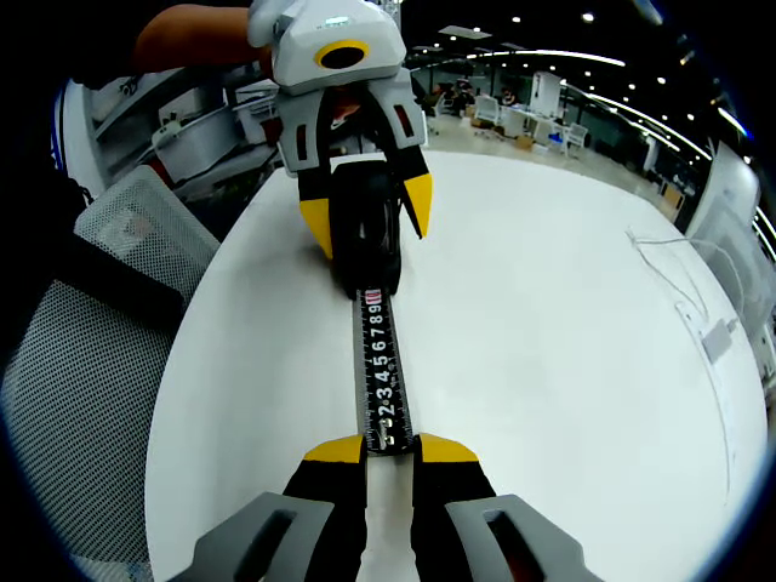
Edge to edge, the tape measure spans 2.4 cm.
